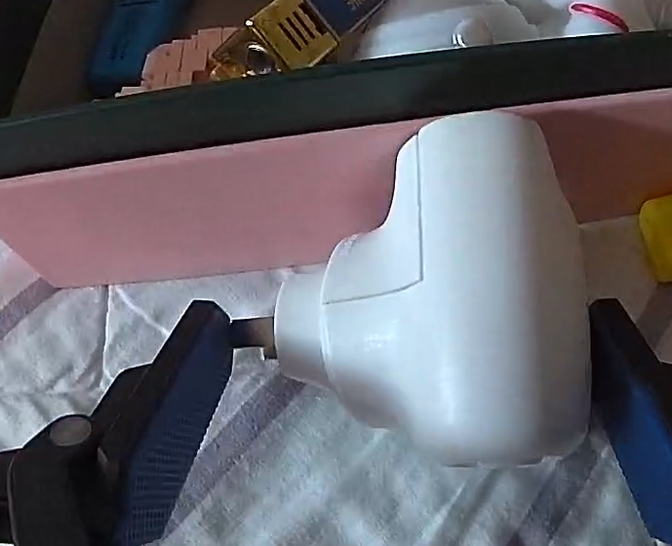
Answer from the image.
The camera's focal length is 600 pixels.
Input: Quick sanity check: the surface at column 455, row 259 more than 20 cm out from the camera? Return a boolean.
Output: False
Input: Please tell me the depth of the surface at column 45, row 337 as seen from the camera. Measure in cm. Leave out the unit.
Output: 13.8
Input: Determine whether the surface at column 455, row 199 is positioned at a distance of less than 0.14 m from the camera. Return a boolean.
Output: True
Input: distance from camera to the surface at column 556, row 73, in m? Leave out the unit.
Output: 0.091
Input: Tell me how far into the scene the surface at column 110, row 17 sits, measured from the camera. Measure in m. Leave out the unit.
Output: 0.168
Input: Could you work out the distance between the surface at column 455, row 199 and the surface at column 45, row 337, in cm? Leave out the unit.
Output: 10.7
